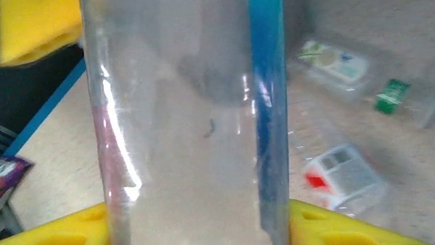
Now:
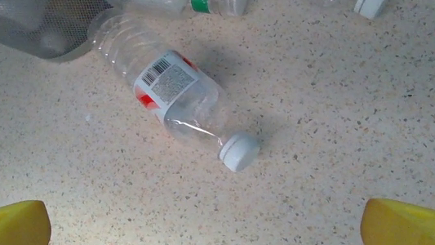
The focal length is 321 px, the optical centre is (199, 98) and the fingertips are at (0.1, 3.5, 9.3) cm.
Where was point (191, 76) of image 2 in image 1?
[373, 177]
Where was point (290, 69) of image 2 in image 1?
out of view
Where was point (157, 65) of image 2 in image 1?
[338, 153]
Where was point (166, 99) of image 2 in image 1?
[342, 190]
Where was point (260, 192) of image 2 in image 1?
out of view
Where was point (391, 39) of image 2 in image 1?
out of view
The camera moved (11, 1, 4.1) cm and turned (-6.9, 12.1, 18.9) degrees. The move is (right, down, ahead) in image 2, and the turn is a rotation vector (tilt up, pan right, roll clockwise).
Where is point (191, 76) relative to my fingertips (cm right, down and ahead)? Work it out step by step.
Same point in image 1: (373, 177)
Lens distortion: small
Corrected for the turn = (373, 177) rotated by (6.9, -12.1, -18.9) degrees = (301, 89)
Shift in x = 301 - 191 = 110 px
Pixels from centre = 301 - 199 = 102 px
Depth = (focal length * move right - pixels from centre * move ahead) / shift = (321 * 11 - 102 * 4.1) / 110 = (3531 - 418.2) / 110 = 3112.8 / 110 = 28.3 cm
Right of the camera = (x - centre x) * depth / focal length = (191 - 199) * 28.3 / 321 = -0.7 cm
Down from the camera = (y - centre y) * depth / focal length = (76 - 98) * 28.3 / 321 = -1.9 cm
Offset = (right, down, depth) - fingertips = (-0.7, -1.9, 28.3) - (0.1, 3.5, 9.3) = (-0.8, -5.4, 19.0) cm
Would closing now pinch that exact spot? no
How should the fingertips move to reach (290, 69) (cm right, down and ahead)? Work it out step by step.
Same point in image 1: out of view, so can't triangulate
Estimated depth ~ 30.0 cm
Right of the camera = (x - centre x) * depth / focal length = (290 - 199) * 30.0 / 321 = 8.5 cm
Down from the camera = (y - centre y) * depth / focal length = (69 - 98) * 30.0 / 321 = -2.7 cm
Offset = (right, down, depth) - fingertips = (8.5, -2.7, 30.0) - (0.1, 3.5, 9.3) = (8.4, -6.2, 20.7) cm
Would closing now pinch that exact spot? no
